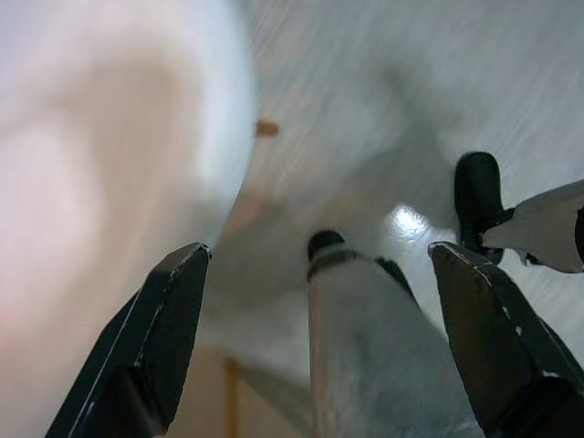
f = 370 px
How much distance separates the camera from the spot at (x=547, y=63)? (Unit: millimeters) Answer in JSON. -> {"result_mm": 587}
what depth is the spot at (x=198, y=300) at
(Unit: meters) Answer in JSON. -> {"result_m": 0.102}
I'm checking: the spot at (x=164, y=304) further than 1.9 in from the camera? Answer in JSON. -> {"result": true}
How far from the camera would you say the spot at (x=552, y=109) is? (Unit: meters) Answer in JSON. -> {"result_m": 0.593}
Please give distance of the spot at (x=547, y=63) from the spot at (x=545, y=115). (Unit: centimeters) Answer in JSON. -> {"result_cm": 8.1}
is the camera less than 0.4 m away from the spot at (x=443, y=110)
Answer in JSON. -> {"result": false}
